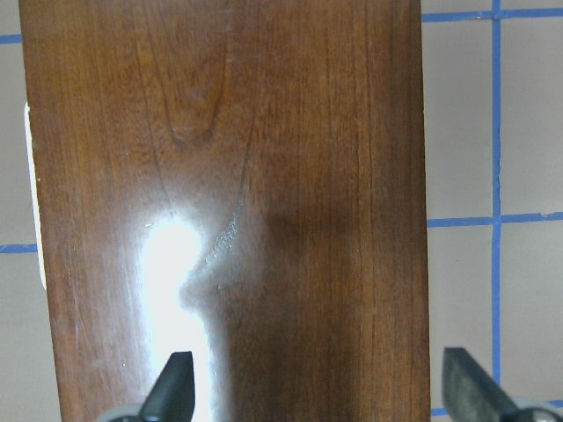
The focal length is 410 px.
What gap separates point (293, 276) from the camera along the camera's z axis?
0.28m

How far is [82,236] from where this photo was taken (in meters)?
0.27

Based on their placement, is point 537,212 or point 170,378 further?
point 537,212

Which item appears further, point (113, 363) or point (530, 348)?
point (530, 348)

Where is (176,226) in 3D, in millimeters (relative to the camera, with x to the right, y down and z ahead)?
(-72, 9, 273)

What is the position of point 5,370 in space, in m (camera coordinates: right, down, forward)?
(-0.342, 0.195, 0.499)

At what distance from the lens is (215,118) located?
0.27m

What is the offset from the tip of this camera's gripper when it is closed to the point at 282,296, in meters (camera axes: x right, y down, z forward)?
(-0.013, 0.000, 0.118)

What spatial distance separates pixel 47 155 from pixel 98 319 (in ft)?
0.38

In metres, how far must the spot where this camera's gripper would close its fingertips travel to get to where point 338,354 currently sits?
0.13

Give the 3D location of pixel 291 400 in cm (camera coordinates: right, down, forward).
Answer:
(0.5, 13.1, 28.4)

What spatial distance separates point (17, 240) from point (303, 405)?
0.40m

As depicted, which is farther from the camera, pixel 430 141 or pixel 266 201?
pixel 430 141

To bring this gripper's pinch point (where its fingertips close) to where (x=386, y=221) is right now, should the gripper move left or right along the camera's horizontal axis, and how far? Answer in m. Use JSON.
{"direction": "right", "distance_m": 0.057}

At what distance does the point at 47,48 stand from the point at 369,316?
27.6cm

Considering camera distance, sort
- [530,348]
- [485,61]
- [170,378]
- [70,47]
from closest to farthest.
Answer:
1. [170,378]
2. [70,47]
3. [485,61]
4. [530,348]

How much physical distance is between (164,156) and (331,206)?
0.377 ft

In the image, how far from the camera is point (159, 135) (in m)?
0.27

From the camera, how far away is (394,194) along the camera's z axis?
0.896ft

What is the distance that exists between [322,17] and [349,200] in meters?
0.12

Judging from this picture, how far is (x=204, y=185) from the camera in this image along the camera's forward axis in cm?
27.1

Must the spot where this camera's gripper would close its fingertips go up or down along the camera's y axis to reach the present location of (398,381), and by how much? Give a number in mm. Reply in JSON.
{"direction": "down", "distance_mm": 60}

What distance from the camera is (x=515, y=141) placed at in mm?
487

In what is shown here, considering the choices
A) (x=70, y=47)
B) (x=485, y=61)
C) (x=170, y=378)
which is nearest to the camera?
(x=170, y=378)

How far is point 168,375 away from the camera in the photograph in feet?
0.42

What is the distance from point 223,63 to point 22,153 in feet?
1.12

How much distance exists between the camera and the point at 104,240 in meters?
0.27
